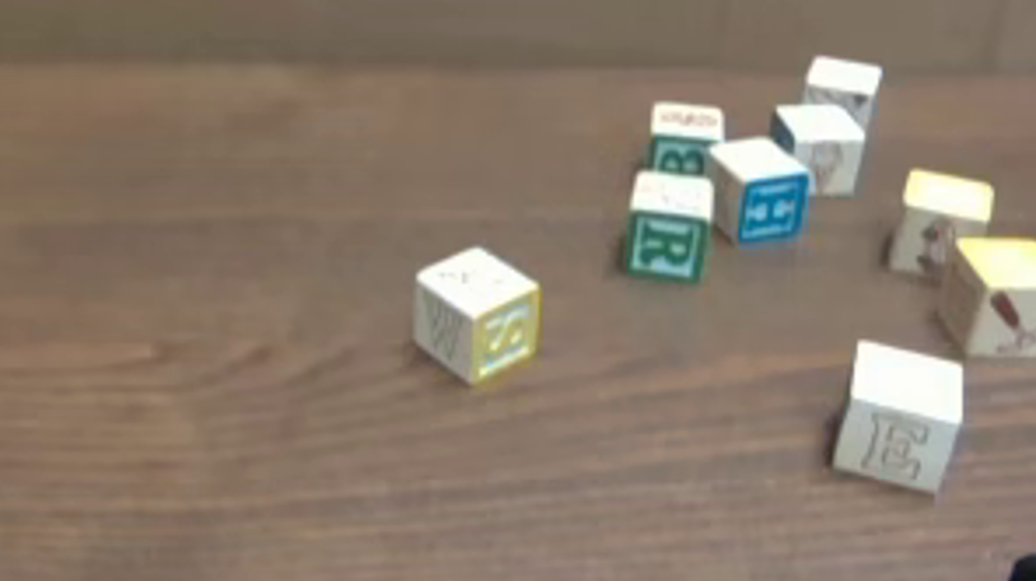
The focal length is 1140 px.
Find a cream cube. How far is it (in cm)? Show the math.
Pixel: (908, 386)
Edge pixels: (887, 480), (917, 354)
Size in the image = √((917 - 887)² + (480 - 354)²) = 130 px
True size ≈ 3.9 cm
Distance = focal length × true size / size in the image = 1140 × 3.9 / 130 = 34.2 cm
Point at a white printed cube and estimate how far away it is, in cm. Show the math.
Pixel: (470, 288)
Edge pixels: (477, 250), (477, 383)
Size in the image = 383 - 250 = 133 px
True size ≈ 4.6 cm
Distance = focal length × true size / size in the image = 1140 × 4.6 / 133 = 39.4 cm
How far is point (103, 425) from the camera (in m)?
0.37
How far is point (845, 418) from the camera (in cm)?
33.9
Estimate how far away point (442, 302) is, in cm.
38.3
